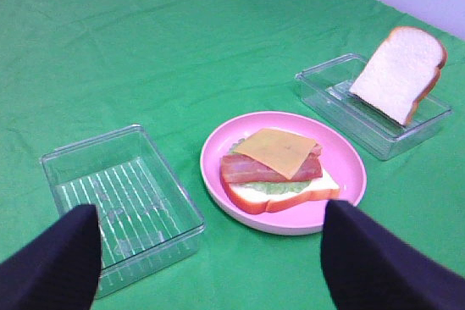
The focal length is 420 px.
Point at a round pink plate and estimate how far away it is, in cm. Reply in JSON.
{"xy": [341, 161], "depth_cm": 56.7}
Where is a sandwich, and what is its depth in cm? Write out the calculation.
Position in the image: (272, 171)
Edges: (221, 181), (319, 158)
Size in the image = √((319 − 221)² + (181 − 158)²) = 101 px
Actual size ≈ 13.0 cm
Depth = focal length × actual size / size in the image = 420 × 13.0 / 101 = 54.1 cm
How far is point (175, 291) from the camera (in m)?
0.430
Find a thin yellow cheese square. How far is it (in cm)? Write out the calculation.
Position in the image: (281, 150)
Edges: (253, 134), (303, 160)
Size in the image = √((303 − 253)² + (160 − 134)²) = 56 px
Actual size ≈ 8.0 cm
Depth = focal length × actual size / size in the image = 420 × 8.0 / 56 = 60.0 cm
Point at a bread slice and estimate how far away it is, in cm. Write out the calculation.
Position in the image: (401, 71)
Edges: (374, 52), (430, 89)
Size in the image = √((430 − 374)² + (89 − 52)²) = 67 px
Actual size ≈ 10.5 cm
Depth = focal length × actual size / size in the image = 420 × 10.5 / 67 = 65.8 cm
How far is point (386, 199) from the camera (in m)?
0.536
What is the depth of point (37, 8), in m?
0.954
